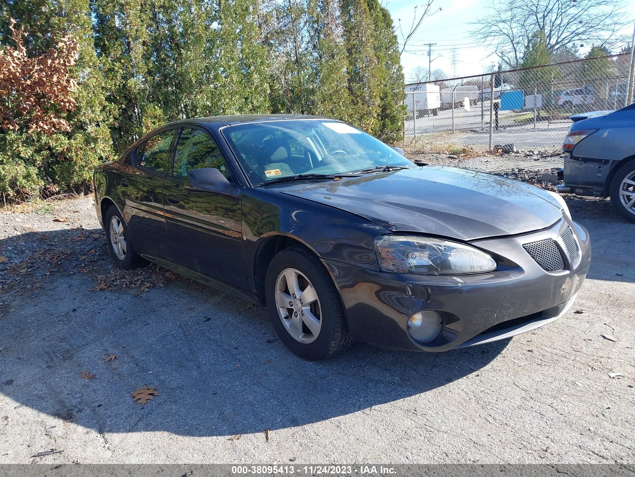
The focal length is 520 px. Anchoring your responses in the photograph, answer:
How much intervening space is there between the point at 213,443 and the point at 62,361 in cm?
172

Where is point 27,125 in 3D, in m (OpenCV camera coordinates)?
(-4.28, -1.66, 7.68)

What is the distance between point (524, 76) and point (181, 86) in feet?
42.4

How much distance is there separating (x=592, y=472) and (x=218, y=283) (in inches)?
112

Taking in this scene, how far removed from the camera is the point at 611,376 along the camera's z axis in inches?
122

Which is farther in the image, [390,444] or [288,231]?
[288,231]

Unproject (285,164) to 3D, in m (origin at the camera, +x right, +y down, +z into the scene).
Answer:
(-0.25, -0.59, 4.09)

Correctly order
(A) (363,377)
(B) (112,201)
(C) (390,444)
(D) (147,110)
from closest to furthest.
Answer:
(C) (390,444) → (A) (363,377) → (B) (112,201) → (D) (147,110)

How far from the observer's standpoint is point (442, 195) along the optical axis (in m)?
3.48

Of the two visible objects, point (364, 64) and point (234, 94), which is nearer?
point (234, 94)

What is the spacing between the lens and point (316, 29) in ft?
41.8

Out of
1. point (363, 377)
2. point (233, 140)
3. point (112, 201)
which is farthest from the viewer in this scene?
point (112, 201)

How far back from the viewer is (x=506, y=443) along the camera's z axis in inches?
102

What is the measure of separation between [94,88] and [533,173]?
7.75m

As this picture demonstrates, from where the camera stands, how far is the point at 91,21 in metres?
8.42

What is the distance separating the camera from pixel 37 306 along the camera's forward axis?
497cm

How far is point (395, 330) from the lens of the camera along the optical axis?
9.70 feet

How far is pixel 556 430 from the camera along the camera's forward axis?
264 centimetres

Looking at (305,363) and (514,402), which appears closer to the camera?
(514,402)

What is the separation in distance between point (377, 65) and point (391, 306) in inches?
497

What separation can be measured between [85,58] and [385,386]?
732cm

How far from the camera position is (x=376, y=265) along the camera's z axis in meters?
2.95

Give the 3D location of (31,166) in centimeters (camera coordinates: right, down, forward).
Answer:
(-435, -110, 790)
